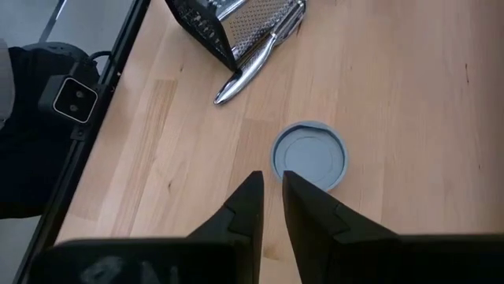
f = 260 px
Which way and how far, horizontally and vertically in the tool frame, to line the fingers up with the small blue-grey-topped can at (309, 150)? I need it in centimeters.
3.9cm to the right, 2.9cm down
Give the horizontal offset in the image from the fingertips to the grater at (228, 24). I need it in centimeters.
3.3cm to the left
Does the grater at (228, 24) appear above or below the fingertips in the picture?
above
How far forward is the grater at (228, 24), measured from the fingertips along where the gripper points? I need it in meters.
0.176m
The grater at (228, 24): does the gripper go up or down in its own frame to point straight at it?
up
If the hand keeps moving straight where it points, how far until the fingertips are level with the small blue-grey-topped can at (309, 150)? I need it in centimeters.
11.0cm
